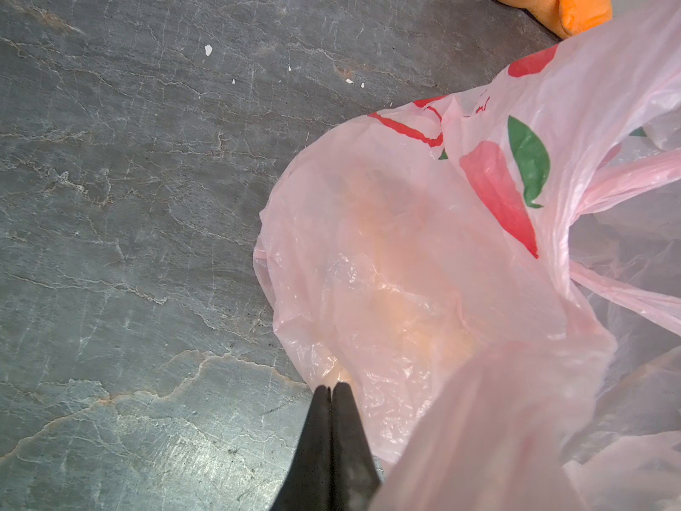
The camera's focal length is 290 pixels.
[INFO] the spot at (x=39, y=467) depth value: 17.5 centimetres.
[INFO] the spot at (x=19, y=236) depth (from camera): 18.9 centimetres.
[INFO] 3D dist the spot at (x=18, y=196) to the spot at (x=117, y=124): 8.1 centimetres.
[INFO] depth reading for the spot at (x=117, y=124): 21.6 centimetres.
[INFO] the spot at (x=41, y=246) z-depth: 19.2 centimetres.
